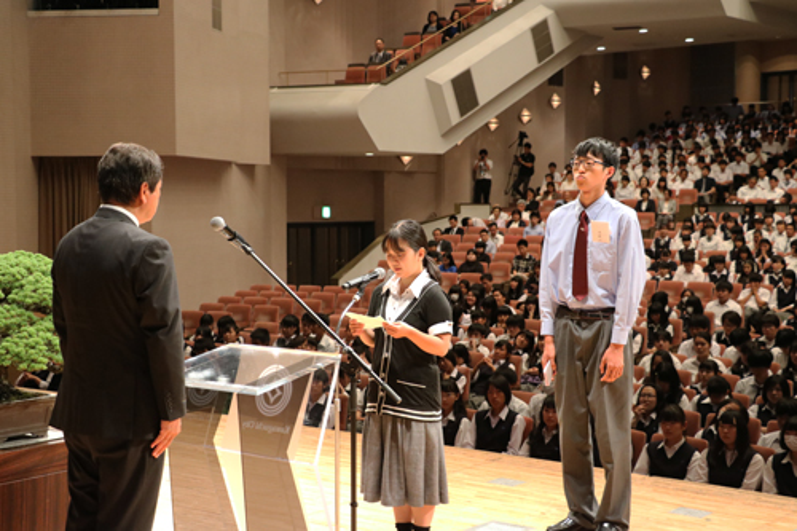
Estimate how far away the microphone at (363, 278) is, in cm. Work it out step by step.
Edges: (343, 289), (385, 270)
Physical size parallel to the image plane: about 14.4 cm
Apparent size = sqrt((385 - 343)^2 + (289 - 270)^2) = 46 px
Focal length: about 890 px
Depth = focal length * physical size / apparent size = 890 * 14.4 / 46 = 278.6 cm
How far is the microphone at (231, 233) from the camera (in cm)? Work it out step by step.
Edges: (212, 218), (249, 254)
Physical size parallel to the image plane: about 15.3 cm
Apparent size = sqrt((249 - 212)^2 + (254 - 218)^2) = 52 px
Depth = focal length * physical size / apparent size = 890 * 15.3 / 52 = 261.9 cm
